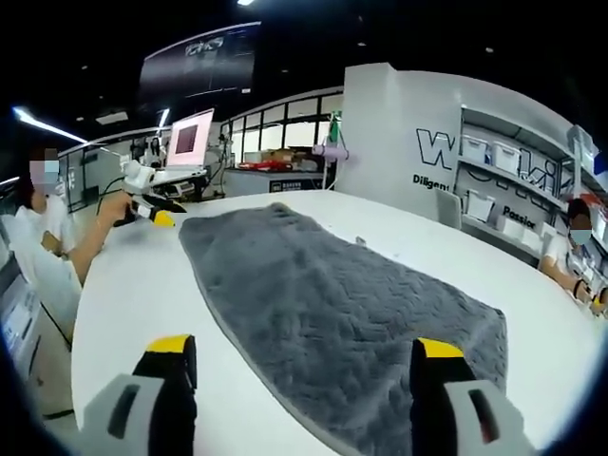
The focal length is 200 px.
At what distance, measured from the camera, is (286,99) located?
12.004 feet

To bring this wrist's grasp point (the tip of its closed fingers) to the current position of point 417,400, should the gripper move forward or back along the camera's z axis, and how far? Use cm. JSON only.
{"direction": "back", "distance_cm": 6.6}

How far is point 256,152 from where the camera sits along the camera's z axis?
8.447ft

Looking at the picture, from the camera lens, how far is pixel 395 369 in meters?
0.153

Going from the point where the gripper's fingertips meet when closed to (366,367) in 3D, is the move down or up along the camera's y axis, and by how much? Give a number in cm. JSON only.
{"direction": "down", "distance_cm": 6.0}

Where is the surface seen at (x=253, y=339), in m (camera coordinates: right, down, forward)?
(-0.053, 0.097, 0.188)

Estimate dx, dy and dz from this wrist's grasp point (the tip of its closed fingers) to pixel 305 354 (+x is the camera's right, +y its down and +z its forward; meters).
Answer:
(-0.010, 0.051, 0.048)

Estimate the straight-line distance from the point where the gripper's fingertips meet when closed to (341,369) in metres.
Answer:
0.071

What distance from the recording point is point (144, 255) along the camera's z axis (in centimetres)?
32.2

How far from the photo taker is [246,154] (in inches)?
108.62

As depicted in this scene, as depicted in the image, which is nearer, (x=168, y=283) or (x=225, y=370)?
(x=225, y=370)

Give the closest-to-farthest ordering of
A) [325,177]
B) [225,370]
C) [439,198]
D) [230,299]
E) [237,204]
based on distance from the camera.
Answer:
[225,370], [230,299], [237,204], [439,198], [325,177]

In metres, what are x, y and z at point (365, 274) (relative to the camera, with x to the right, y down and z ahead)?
(0.102, 0.047, 0.323)

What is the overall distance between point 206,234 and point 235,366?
1.095 feet

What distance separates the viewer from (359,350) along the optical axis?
18.2 centimetres

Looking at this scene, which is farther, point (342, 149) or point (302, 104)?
point (302, 104)

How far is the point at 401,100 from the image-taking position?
6.202 ft

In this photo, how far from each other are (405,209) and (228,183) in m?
2.580

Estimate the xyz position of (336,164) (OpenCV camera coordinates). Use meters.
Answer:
(0.466, -1.172, 2.703)

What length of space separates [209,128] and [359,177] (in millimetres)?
2420

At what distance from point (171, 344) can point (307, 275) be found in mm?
236

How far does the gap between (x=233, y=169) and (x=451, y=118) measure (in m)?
3.057

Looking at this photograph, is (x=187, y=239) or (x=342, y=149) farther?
(x=342, y=149)

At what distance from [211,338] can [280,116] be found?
4963 mm

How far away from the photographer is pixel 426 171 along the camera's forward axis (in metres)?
2.058

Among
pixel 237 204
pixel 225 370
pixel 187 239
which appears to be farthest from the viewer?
pixel 237 204

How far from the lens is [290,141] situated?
3.995 meters
